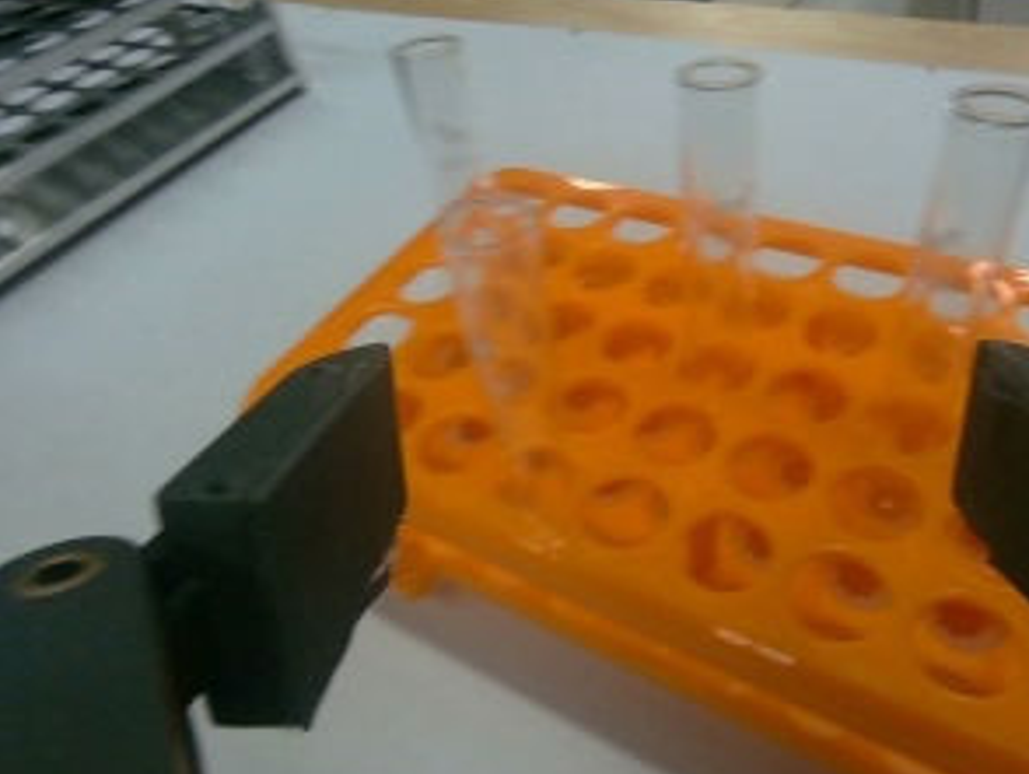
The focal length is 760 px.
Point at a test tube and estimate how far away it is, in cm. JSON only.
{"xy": [428, 61], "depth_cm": 16.9}
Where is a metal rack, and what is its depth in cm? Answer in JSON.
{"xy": [68, 89], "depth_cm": 33.9}
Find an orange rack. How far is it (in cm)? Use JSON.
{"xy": [757, 558], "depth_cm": 15.0}
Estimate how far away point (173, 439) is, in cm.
25.8
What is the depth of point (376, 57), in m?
0.453
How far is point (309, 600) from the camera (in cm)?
7.4
